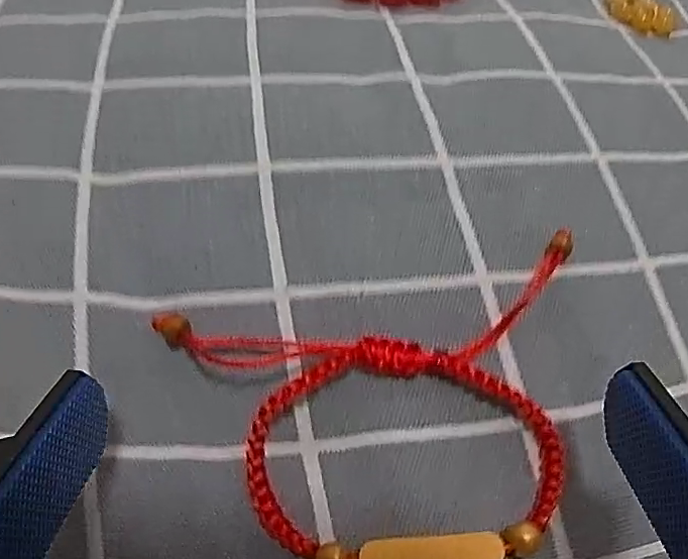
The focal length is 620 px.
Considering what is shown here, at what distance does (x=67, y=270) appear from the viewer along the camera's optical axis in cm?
14.2

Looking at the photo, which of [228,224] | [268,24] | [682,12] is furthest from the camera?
[682,12]

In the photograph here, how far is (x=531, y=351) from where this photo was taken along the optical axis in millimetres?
144

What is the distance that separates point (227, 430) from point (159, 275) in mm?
41

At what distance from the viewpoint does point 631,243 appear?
0.162 m

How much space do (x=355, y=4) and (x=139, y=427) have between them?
164 mm

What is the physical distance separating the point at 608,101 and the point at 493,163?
0.192 feet

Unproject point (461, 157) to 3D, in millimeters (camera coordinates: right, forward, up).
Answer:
(33, 171, 34)

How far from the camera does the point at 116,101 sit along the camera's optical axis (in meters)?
0.172

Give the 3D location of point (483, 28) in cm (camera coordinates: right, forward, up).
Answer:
(5.1, 20.9, 9.1)

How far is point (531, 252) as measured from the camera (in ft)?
0.516

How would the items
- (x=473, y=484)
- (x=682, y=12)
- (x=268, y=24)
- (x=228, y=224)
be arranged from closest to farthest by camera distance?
(x=473, y=484), (x=228, y=224), (x=268, y=24), (x=682, y=12)

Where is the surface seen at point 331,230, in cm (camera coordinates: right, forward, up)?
(-0.3, 15.6, 1.2)

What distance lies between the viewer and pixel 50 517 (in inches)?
3.57

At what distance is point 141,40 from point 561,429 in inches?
6.76

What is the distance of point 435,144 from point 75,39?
0.126 meters

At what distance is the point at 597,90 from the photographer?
7.63 inches

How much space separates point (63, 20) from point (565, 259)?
0.183 m

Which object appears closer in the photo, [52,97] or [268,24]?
[52,97]

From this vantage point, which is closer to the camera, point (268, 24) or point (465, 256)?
point (465, 256)

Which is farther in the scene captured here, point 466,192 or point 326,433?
point 466,192

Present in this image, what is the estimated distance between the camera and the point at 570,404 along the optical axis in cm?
13.8

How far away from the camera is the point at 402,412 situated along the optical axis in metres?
0.136
